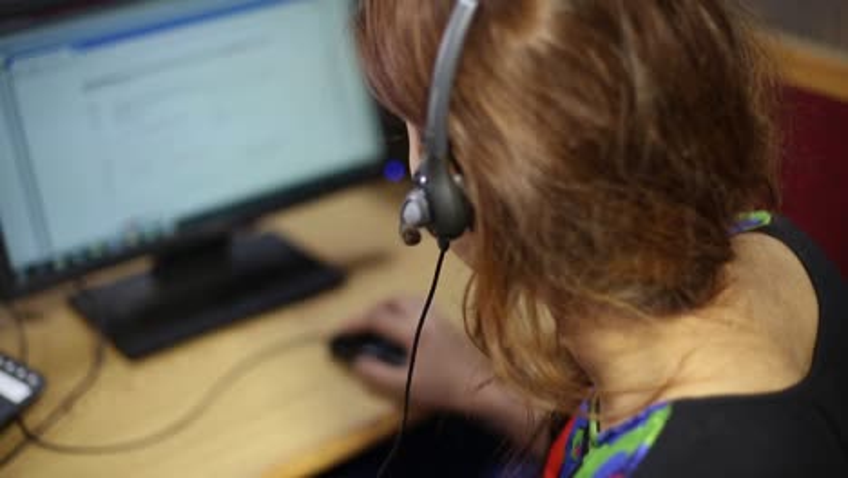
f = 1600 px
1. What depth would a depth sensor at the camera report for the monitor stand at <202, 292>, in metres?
About 1.61m.
